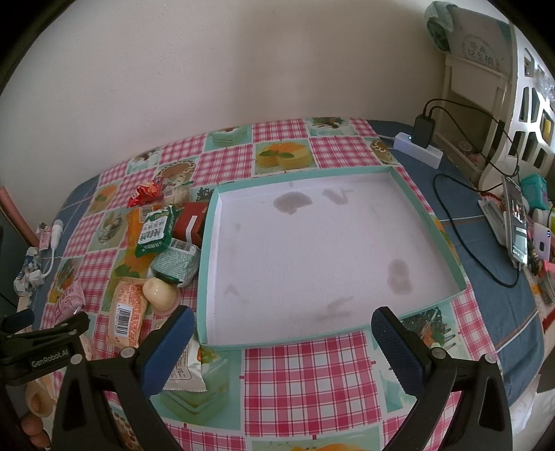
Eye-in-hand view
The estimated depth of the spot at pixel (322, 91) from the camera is forty-three centimetres.
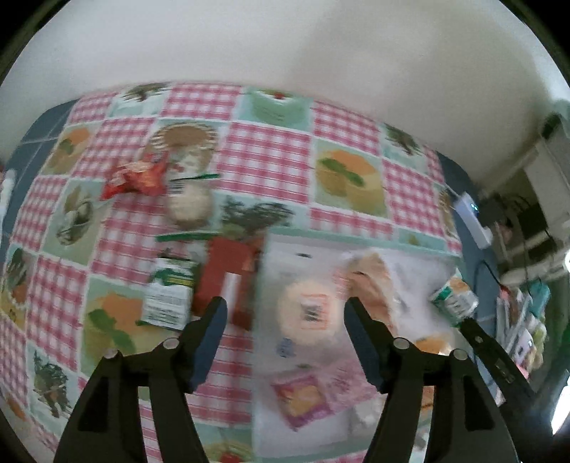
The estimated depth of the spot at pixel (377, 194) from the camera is twenty-nine centimetres.
